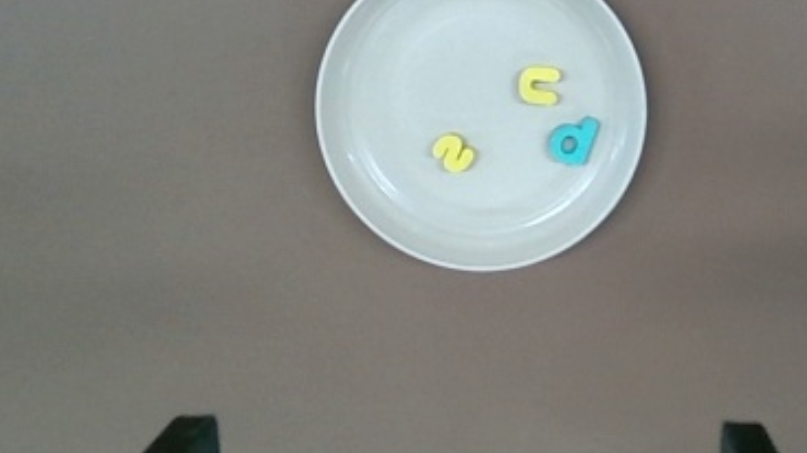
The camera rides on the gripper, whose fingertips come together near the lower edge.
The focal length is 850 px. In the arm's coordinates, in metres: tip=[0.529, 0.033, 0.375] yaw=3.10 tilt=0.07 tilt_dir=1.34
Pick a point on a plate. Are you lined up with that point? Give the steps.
Plate: at (480, 82)
Going straight down, the gripper lands at: (517, 115)
Error right in the image ≈ -0.023 m
Error up in the image ≈ 0.021 m
Image right, in the arm's axes = (cos(yaw), sin(yaw)) = (cos(3.10), sin(3.10)) = (-0.999, 0.042)
Image up, in the arm's axes = (-sin(yaw), cos(yaw)) = (-0.042, -0.999)
Move = error right · image right + error up · image up = -0.023 · (-0.999, 0.042) + 0.021 · (-0.042, -0.999) = (0.022, -0.022) m
New position = tip + move = (0.529, 0.033) + (0.022, -0.022) = (0.551, 0.011) m
Length of the move = √(0.022² + (-0.022)²) = 0.031 m
Lined up (within 0.02 m)? 0.031 ≥ 0.02, so no
